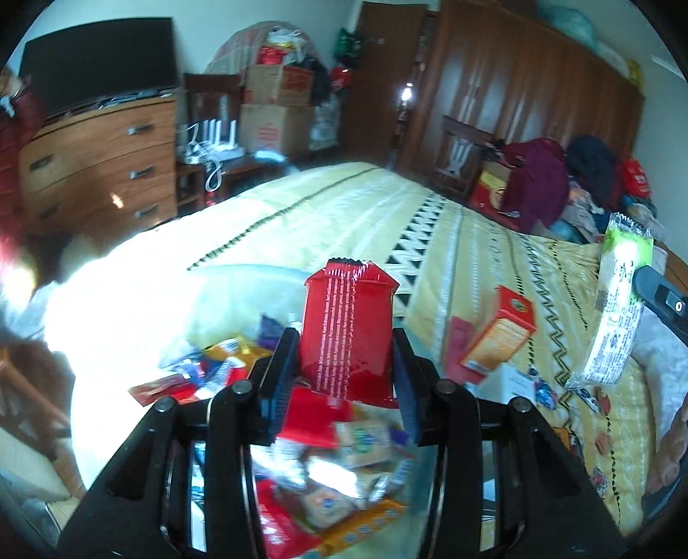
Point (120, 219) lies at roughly 0.759m from the camera.
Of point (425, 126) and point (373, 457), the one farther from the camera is point (425, 126).
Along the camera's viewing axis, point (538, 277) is 0.790m out.
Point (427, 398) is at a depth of 0.070m.
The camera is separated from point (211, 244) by 0.493m.
